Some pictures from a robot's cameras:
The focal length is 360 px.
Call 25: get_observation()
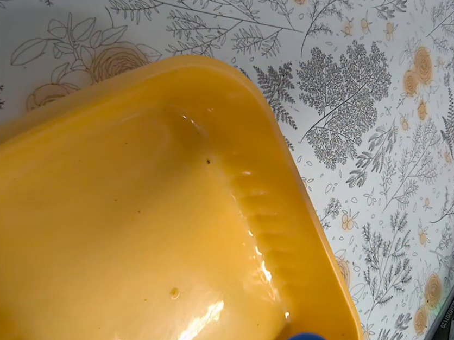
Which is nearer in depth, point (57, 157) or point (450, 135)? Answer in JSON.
{"result": "point (57, 157)"}
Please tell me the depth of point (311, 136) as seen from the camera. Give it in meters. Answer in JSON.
{"result_m": 0.320}
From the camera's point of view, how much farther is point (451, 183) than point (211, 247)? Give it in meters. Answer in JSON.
{"result_m": 0.183}
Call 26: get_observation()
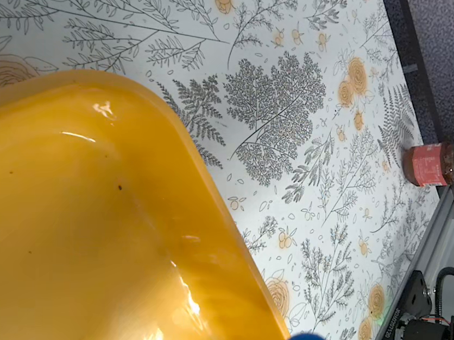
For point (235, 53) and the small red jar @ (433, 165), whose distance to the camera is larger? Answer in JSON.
{"result": "small red jar @ (433, 165)"}
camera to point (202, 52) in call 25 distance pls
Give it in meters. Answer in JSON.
{"result_m": 0.267}
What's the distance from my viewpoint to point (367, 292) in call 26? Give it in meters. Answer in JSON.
{"result_m": 0.418}
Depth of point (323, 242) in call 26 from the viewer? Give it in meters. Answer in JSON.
{"result_m": 0.374}
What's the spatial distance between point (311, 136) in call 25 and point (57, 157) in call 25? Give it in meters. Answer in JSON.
{"result_m": 0.194}
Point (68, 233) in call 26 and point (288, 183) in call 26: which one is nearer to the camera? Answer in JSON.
{"result": "point (68, 233) in call 26"}
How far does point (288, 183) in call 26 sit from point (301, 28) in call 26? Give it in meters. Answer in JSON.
{"result_m": 0.159}
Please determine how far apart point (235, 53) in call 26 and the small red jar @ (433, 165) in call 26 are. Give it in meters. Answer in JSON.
{"result_m": 0.318}
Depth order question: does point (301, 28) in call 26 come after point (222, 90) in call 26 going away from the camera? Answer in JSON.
{"result": true}
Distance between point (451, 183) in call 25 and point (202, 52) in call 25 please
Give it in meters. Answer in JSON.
{"result_m": 0.380}
